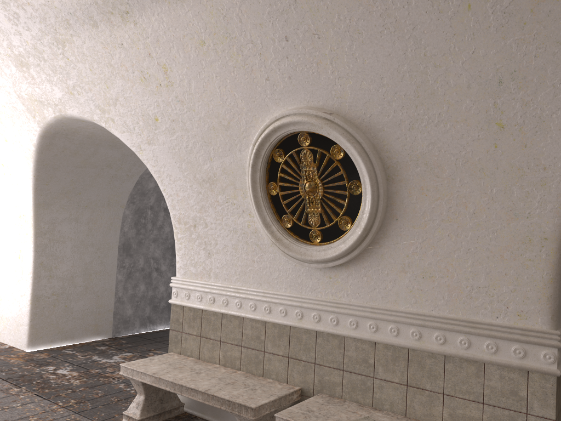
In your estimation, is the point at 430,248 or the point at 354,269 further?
the point at 354,269

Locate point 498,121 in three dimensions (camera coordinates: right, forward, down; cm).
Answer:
(129, 288, -52)

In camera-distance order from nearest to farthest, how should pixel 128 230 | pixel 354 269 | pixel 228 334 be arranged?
pixel 354 269 < pixel 228 334 < pixel 128 230

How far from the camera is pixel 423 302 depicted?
11.0ft

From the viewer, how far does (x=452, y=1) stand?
268cm

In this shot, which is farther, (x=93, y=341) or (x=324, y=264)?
(x=93, y=341)

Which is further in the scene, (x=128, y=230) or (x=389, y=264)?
(x=128, y=230)

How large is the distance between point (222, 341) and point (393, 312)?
1677 mm

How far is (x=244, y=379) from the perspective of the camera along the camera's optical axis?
4006mm

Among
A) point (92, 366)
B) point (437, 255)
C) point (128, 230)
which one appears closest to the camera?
point (437, 255)

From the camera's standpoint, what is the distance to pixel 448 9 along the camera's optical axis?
272cm

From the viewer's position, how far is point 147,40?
13.0 feet

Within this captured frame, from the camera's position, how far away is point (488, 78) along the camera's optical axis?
2802 mm

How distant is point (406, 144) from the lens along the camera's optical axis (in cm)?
324

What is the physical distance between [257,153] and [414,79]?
136cm

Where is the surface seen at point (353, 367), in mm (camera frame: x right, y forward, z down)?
(544, 3615, 1164)

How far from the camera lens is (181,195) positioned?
4.64 metres

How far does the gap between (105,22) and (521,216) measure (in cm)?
349

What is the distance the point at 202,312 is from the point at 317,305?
4.13ft

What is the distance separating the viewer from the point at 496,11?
2.61 m

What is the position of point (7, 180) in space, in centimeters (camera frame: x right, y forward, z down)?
(-368, 654, -40)

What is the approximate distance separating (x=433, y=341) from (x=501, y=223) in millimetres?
910

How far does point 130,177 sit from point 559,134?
582 cm
